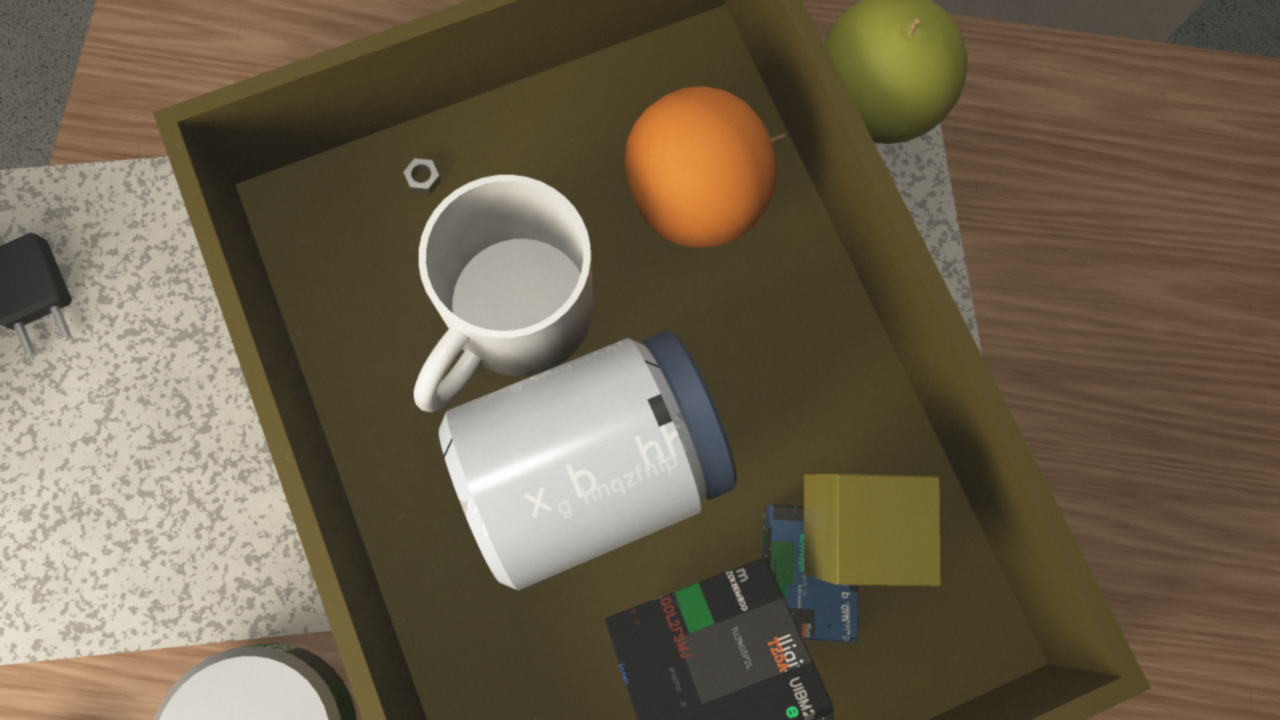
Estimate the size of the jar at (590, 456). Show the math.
True span: about 11.2 cm
Edges: (463, 508), (715, 406)
Apparent span = sqrt((715 - 463)^2 + (508 - 406)^2) = 272 px
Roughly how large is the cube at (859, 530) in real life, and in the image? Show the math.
True span: about 6.0 cm
Edges: (804, 530), (939, 530)
Apparent span = 939 - 804 = 135 px
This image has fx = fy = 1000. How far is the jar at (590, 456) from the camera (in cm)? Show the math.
Depth = focal length * true span / apparent span = 1000 * 11.2 / 272 = 41.2 cm
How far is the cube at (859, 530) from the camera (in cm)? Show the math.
Depth = focal length * true span / apparent span = 1000 * 6.0 / 135 = 44.4 cm
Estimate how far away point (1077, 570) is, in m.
0.419
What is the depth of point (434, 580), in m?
0.481
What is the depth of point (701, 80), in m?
0.544
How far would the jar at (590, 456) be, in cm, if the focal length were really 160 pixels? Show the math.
Depth = focal length * true span / apparent span = 160 * 11.2 / 272 = 6.6 cm
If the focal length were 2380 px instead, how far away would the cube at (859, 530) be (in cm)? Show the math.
Depth = focal length * true span / apparent span = 2380 * 6.0 / 135 = 105.8 cm
